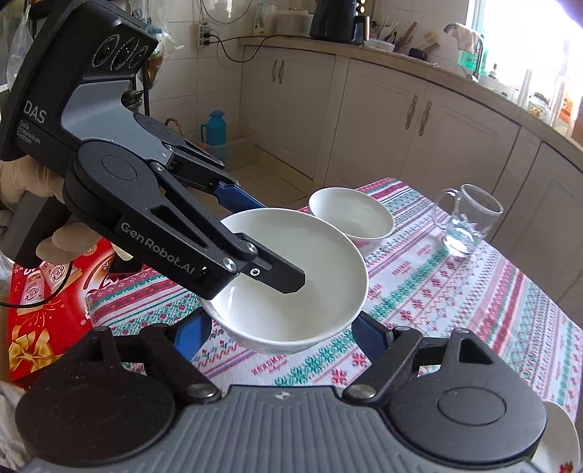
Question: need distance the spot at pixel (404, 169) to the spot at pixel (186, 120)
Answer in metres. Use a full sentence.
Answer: The direct distance between the spot at pixel (404, 169) and the spot at pixel (186, 120) works out to 1.292 m.

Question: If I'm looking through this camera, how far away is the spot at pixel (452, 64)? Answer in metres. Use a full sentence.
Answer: The spot at pixel (452, 64) appears at a camera distance of 0.938 m.

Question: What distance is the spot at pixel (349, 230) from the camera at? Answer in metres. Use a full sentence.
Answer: The spot at pixel (349, 230) has a depth from the camera of 0.375 m.

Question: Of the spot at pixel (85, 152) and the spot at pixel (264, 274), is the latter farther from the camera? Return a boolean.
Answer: true

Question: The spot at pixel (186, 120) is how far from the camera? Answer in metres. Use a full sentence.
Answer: By my estimate, the spot at pixel (186, 120) is 1.480 m from the camera.

